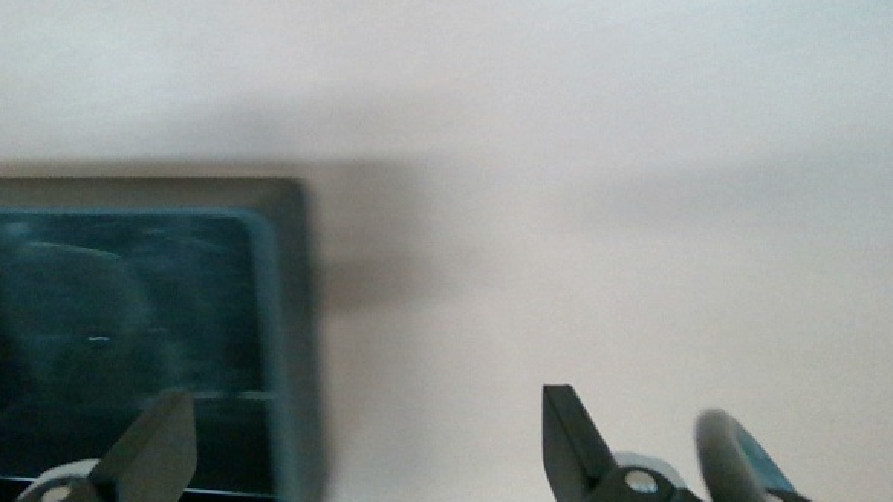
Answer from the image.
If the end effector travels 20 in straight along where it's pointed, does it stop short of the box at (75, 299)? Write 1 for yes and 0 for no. 0
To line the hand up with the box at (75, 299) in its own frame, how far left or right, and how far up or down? You'd move 7.8 in to the left and 1.6 in down.
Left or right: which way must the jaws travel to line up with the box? Left, no doubt.
